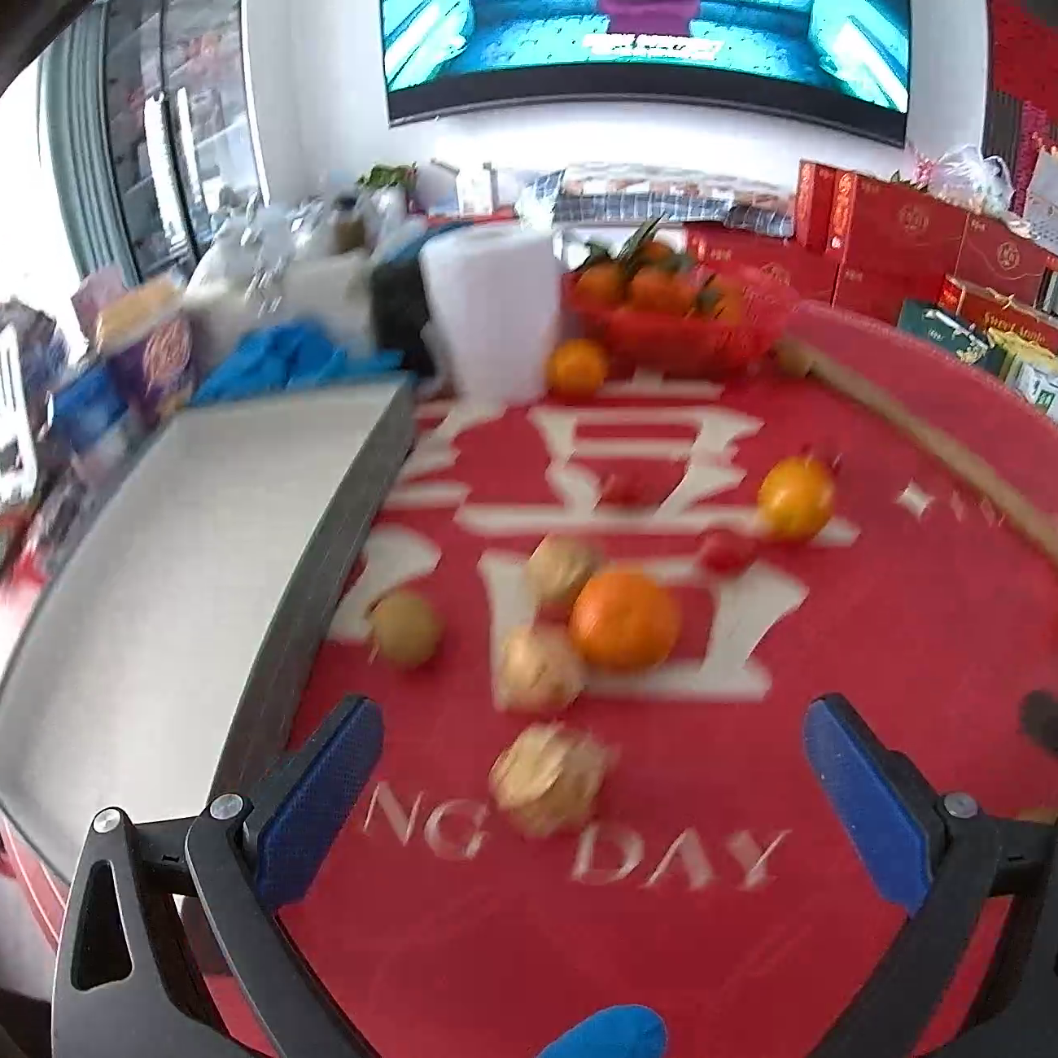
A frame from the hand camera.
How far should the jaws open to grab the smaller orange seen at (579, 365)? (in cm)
About 3.4 cm across.
